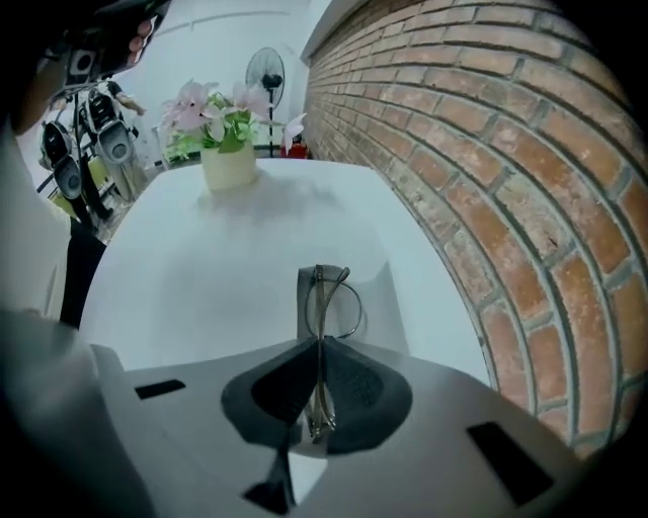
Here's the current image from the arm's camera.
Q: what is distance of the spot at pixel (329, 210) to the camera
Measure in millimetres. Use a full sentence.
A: From where the picture was taken, the spot at pixel (329, 210) is about 257 mm away.
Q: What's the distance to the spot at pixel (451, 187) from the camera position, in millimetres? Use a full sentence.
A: From where the picture was taken, the spot at pixel (451, 187) is about 200 mm away.
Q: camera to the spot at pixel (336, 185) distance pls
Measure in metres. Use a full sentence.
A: The range from the camera to the spot at pixel (336, 185) is 0.310 m.
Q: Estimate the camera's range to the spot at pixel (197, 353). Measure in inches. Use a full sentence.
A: The range from the camera to the spot at pixel (197, 353) is 4.4 in.
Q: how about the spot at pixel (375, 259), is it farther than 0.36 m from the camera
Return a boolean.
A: false
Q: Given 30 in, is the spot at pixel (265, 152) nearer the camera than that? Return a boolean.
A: false
